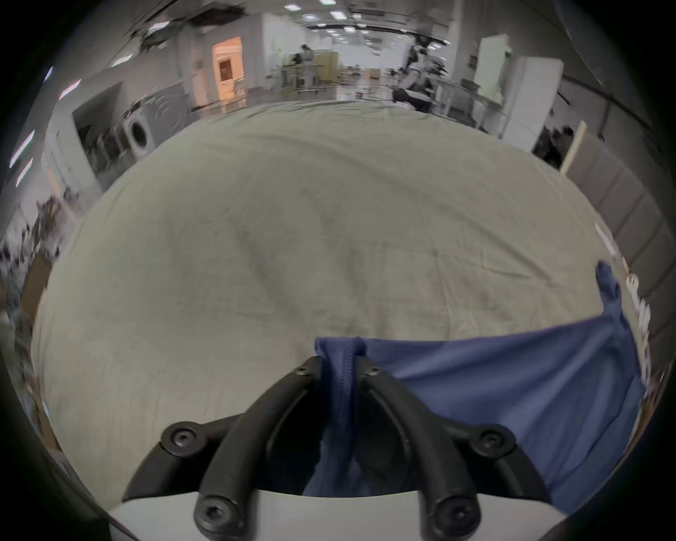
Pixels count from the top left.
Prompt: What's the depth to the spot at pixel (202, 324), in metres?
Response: 0.116

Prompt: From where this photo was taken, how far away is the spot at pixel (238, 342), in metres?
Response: 0.111

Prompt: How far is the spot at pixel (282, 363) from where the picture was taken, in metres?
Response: 0.105

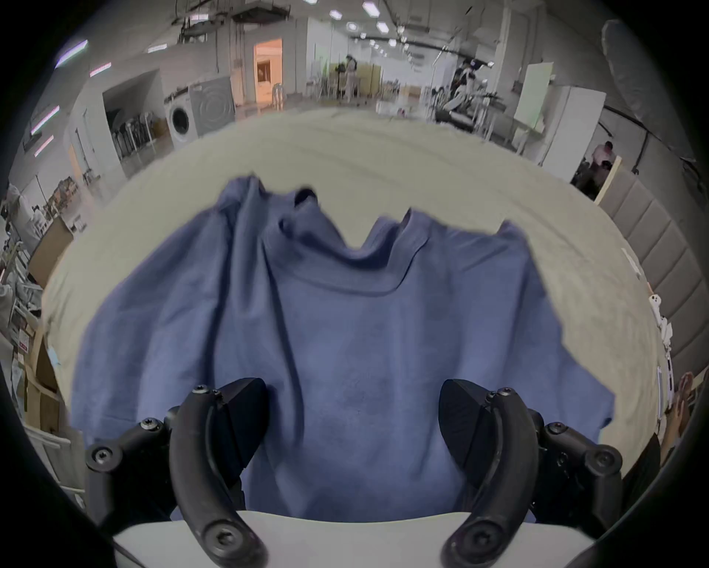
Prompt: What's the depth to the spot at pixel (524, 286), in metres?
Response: 0.171

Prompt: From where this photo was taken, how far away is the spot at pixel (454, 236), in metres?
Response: 0.199

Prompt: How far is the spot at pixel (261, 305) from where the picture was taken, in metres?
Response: 0.146

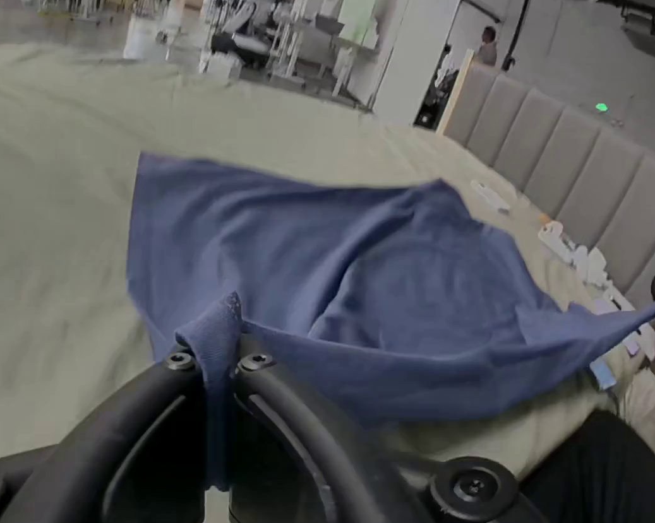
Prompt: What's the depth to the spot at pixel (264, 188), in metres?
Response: 0.453

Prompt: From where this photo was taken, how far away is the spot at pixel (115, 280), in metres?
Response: 0.258

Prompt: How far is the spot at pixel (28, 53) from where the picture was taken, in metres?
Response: 0.567

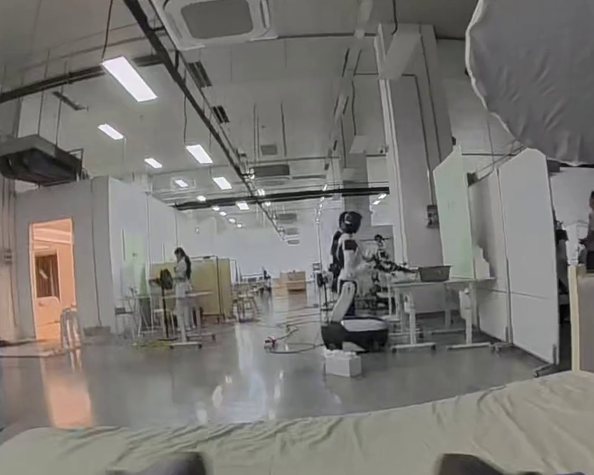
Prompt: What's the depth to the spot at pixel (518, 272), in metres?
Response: 3.247

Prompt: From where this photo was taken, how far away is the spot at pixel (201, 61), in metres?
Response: 7.223

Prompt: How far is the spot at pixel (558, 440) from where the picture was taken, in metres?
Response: 0.721

